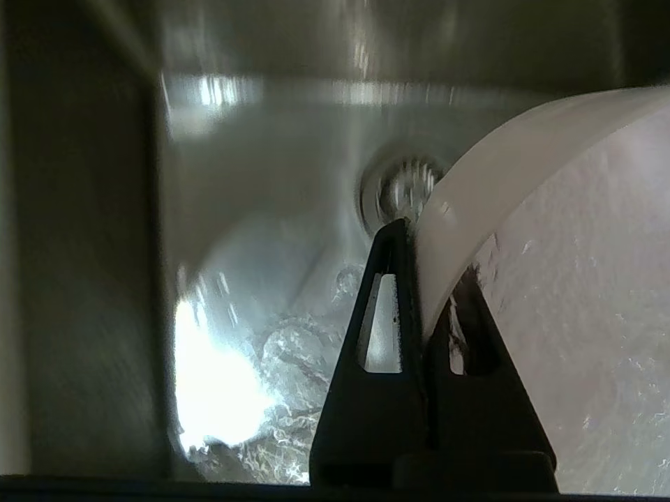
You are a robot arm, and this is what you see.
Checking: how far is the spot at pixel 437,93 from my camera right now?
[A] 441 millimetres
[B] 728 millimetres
A
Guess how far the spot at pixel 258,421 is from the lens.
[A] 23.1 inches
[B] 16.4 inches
B
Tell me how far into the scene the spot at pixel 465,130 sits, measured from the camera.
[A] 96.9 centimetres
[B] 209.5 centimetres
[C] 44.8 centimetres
C
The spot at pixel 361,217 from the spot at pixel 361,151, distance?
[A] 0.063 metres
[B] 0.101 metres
A
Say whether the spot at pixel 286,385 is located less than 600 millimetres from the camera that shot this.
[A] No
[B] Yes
B
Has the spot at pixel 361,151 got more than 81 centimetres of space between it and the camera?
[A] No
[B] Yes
A
